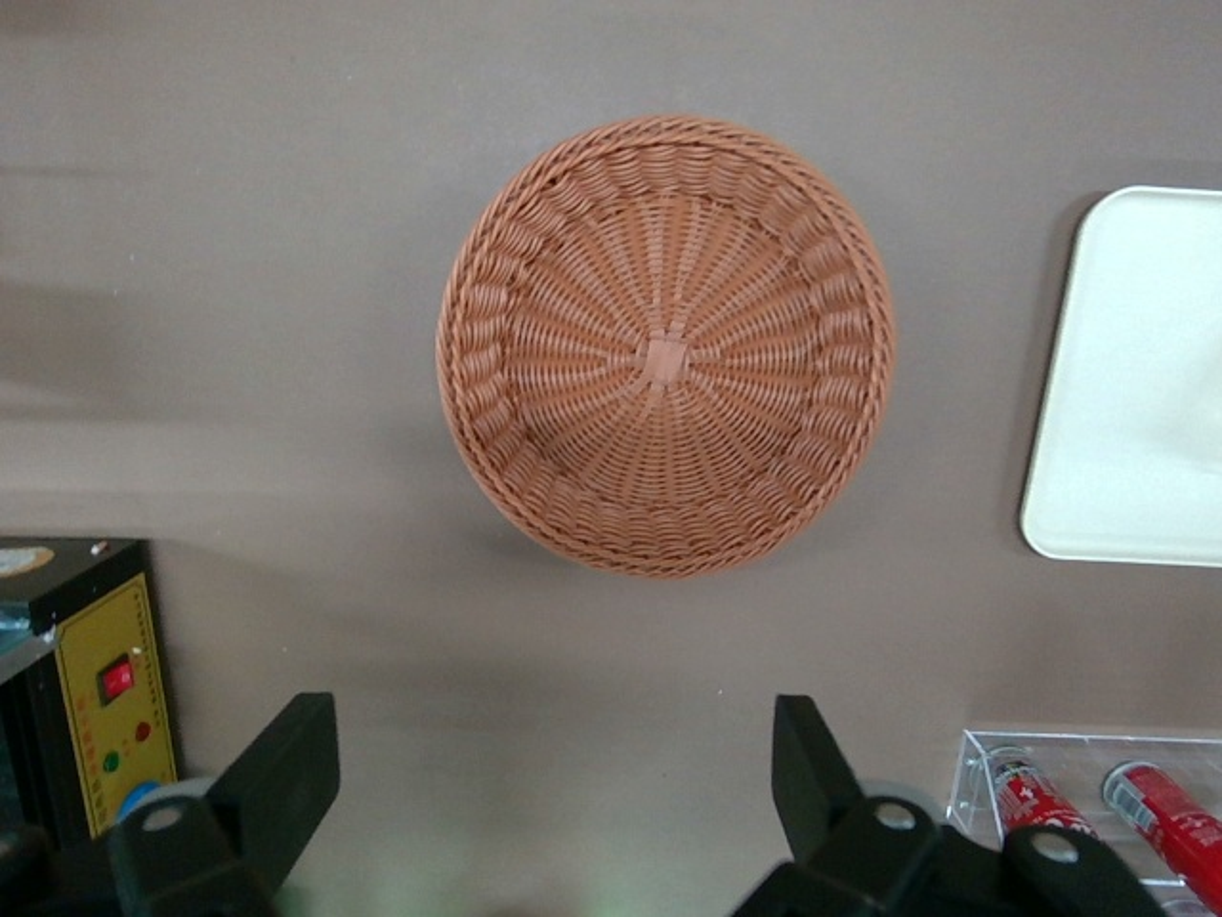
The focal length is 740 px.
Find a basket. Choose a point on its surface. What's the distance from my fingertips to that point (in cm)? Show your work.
Where the fingertips would meet: at (561, 705), depth ≈ 16.3 cm
Basket: at (669, 339), depth ≈ 51.4 cm
Ahead = object depth − fingertip depth = 51.4 − 16.3 = 35.1 cm
Right of the fingertips ≈ 4.9 cm
Down from the fingertips ≈ -14.2 cm
Straight-line distance = √(ahead² + right² + down²) = √(35.1² + 4.9² + (-14.2)²) = 38.2 cm
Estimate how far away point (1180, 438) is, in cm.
54.1
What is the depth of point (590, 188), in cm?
47.2
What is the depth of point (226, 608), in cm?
57.7
